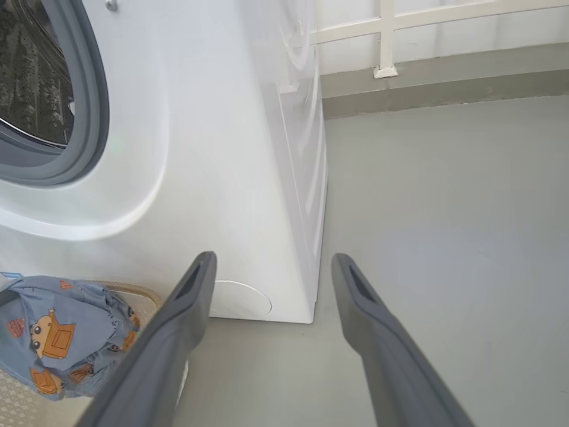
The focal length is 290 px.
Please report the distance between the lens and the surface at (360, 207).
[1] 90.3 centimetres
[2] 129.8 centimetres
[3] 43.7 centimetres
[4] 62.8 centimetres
[4] 62.8 centimetres
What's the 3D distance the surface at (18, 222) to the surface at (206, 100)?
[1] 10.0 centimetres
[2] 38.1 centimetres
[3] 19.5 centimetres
[2] 38.1 centimetres
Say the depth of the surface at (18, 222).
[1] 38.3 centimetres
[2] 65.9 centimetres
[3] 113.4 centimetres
[1] 38.3 centimetres
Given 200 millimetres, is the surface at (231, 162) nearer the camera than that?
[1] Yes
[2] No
[2] No
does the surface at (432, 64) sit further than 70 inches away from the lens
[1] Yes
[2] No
[2] No
